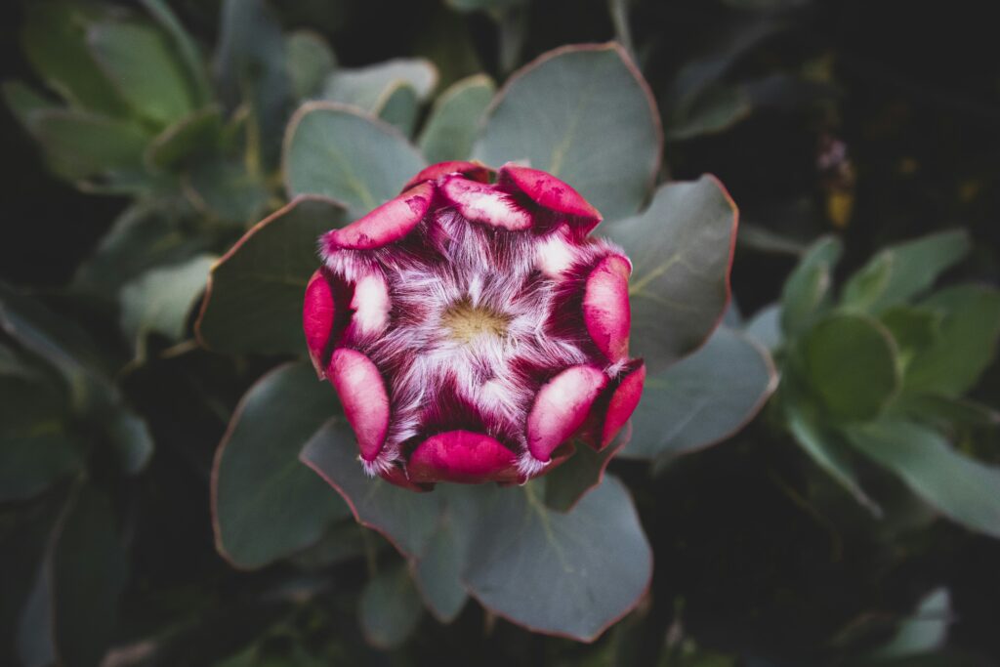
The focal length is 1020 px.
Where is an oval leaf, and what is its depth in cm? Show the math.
Pixel: (272, 470)
Endpoints: (254, 566), (292, 364)
Size in pixels = √((292 − 254)² + (566 − 364)²) = 206 px
Real size ≈ 6.5 cm
Distance from the camera = focal length × real size ÷ size in pixels = 1020 × 6.5 ÷ 206 = 32.2 cm
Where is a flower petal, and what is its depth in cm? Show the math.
Pixel: (361, 399)
Endpoints: (346, 348), (377, 456)
Size in pixels = √((377 − 346)² + (456 − 348)²) = 112 px
Real size ≈ 2.7 cm
Distance from the camera = focal length × real size ÷ size in pixels = 1020 × 2.7 ÷ 112 = 24.6 cm
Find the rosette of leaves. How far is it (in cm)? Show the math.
Pixel: (477, 529)
Endpoints: (362, 624), (622, 49)
Size in pixels = √((622 − 362)² + (624 − 49)²) = 631 px
Real size ≈ 19.8 cm
Distance from the camera = focal length × real size ÷ size in pixels = 1020 × 19.8 ÷ 631 = 32.0 cm
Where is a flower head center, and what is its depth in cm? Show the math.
Pixel: (473, 321)
Endpoints: (441, 318), (509, 323)
Size in pixels = √((509 − 441)² + (323 − 318)²) = 68 px
Real size ≈ 1.8 cm
Distance from the camera = focal length × real size ÷ size in pixels = 1020 × 1.8 ÷ 68 = 27.0 cm
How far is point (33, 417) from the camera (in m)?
0.397
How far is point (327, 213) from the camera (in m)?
0.295
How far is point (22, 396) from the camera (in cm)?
39.3
